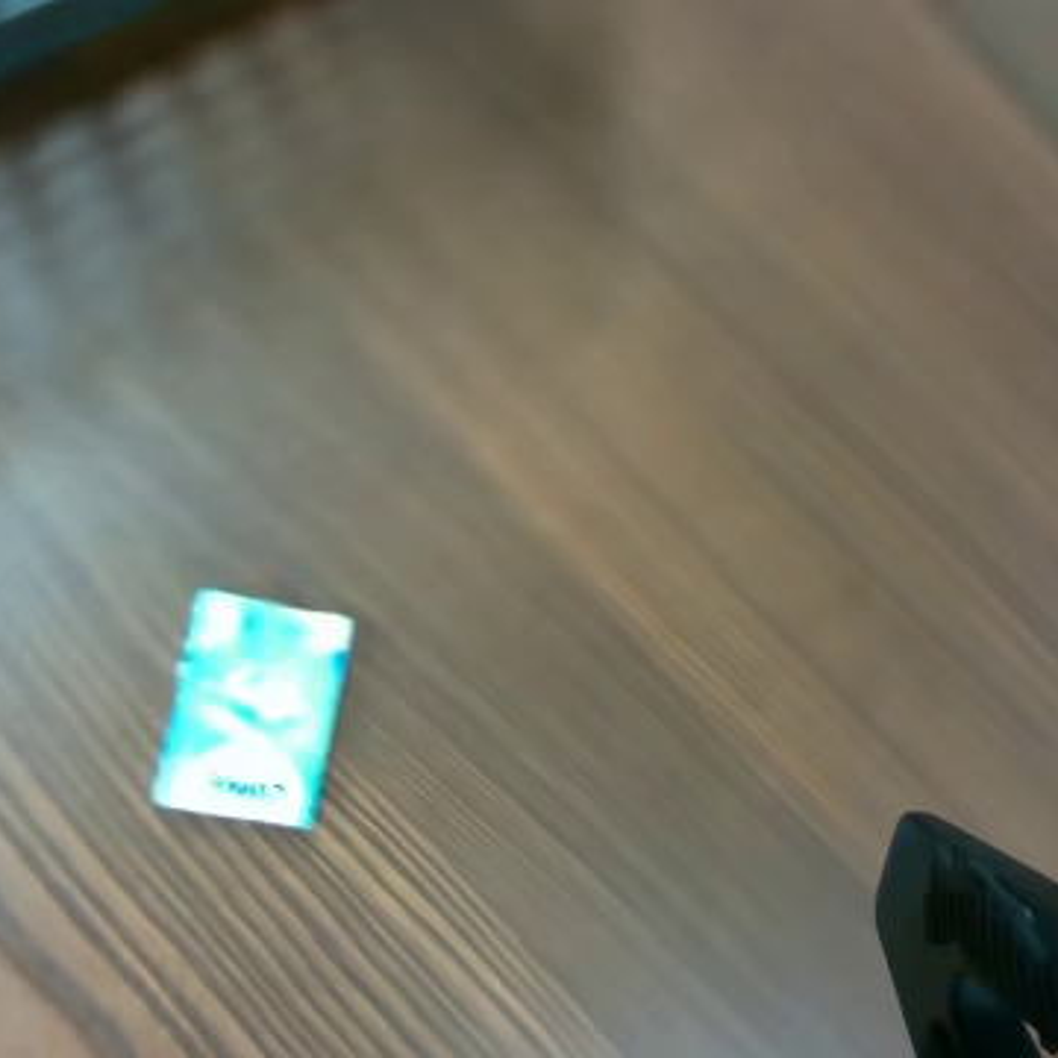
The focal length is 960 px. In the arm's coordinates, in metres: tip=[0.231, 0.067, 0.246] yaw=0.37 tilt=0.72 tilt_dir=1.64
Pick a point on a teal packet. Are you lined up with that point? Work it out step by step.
Teal packet: pixel (251, 706)
Spot straight below the gripper: (224, 782)
Offset right in the image ≈ 0.008 m
Offset up in the image ≈ 0.025 m
Image right, in the arm's axes = (cos(yaw), sin(yaw)) = (cos(0.37), sin(0.37)) = (0.932, 0.362)
Image up, in the arm's axes = (-sin(yaw), cos(yaw)) = (-0.362, 0.932)
Move = offset right × image right + offset up × image up = 0.008 × (0.932, 0.362) + 0.025 × (-0.362, 0.932) = (-0.002, 0.026) m
Target = tip + move = (0.231, 0.067) + (-0.002, 0.026) = (0.229, 0.093) m
Distance to move = √((-0.002)² + 0.026²) = 0.026 m
Lined up (within 0.02 m)? 0.026 ≥ 0.02, so no
